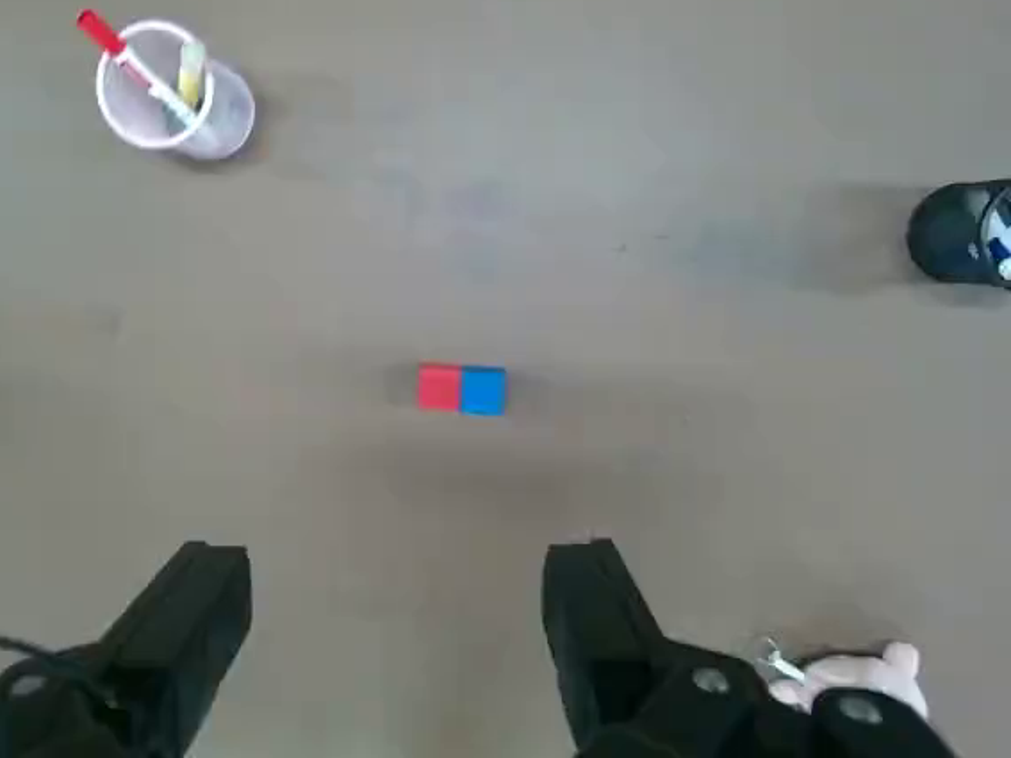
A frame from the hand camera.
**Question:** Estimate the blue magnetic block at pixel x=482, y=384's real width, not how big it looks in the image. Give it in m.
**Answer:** 0.037 m or so.

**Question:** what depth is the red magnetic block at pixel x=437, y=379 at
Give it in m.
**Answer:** Somewhere near 0.577 m.

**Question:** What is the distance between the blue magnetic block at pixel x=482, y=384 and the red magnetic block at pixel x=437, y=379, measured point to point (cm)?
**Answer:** About 3.7 cm apart.

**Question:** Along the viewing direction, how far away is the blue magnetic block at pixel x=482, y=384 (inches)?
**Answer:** 22.7 in from the camera.

